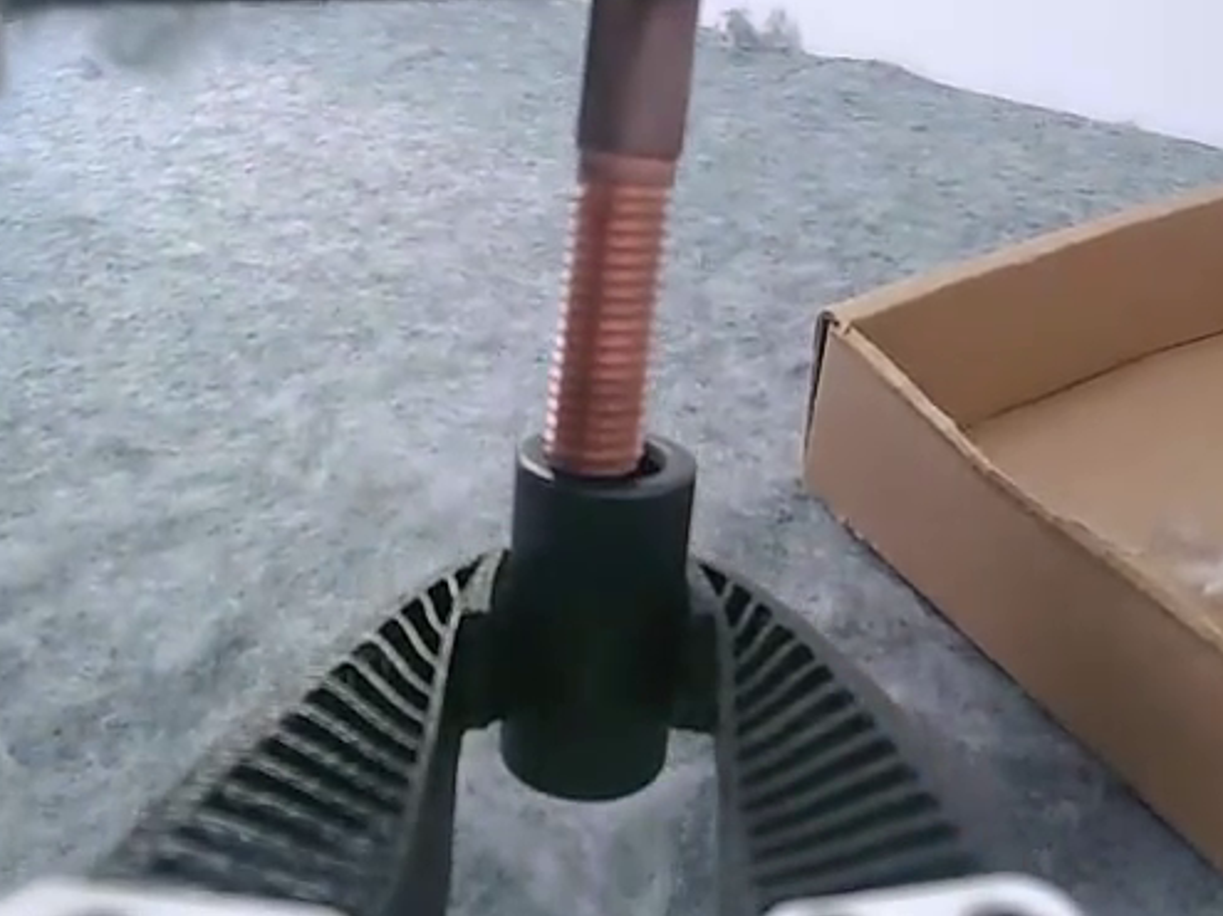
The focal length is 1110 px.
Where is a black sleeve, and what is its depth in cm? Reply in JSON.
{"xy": [592, 620], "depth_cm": 11.5}
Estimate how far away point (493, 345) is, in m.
0.296
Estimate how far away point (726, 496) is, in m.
0.247
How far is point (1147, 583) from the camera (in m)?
0.169
